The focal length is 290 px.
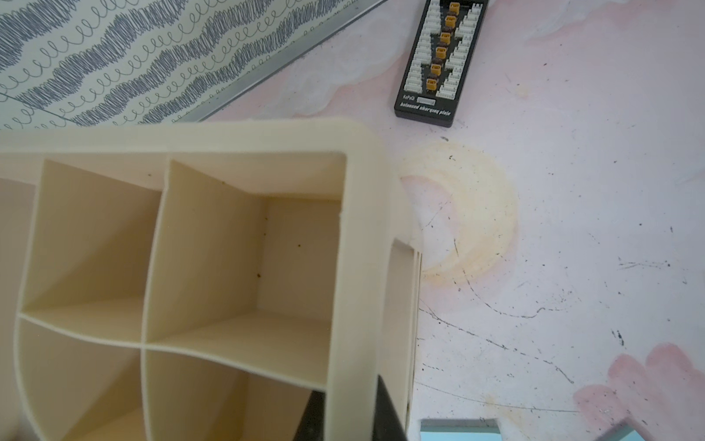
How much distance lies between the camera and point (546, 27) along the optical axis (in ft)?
1.080

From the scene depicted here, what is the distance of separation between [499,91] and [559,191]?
0.119 meters

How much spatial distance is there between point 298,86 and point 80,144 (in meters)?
0.335

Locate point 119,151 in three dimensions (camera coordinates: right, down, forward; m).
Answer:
(-0.078, -0.021, 0.096)

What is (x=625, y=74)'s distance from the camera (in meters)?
0.305

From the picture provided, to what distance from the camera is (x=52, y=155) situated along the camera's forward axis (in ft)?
0.349

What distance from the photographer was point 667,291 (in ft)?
0.905

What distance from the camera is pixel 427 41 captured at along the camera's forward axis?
1.129ft

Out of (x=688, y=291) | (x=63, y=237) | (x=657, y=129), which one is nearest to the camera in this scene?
(x=63, y=237)

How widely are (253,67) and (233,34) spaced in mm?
58

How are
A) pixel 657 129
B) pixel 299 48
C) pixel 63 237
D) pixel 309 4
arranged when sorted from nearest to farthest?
1. pixel 63 237
2. pixel 657 129
3. pixel 309 4
4. pixel 299 48

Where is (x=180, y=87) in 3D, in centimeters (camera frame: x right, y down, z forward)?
(-24.7, -17.8, 41.6)

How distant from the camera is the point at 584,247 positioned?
29.6 cm

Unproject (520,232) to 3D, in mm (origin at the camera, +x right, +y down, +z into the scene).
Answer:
(174, 11, 312)

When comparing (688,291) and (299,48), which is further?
(299,48)

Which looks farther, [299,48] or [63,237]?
[299,48]

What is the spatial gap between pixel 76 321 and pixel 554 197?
374 mm

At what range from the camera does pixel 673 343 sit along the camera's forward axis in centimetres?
27.0

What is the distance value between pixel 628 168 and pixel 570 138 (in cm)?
5.7

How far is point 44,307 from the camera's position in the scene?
112 millimetres

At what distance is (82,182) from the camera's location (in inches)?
4.71

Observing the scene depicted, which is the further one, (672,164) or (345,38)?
(345,38)

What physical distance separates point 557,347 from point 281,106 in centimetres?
41.2
